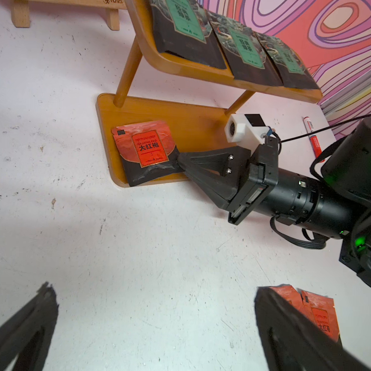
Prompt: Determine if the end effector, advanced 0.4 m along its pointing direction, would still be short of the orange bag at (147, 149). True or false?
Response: false

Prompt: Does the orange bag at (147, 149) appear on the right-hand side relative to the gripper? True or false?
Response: false

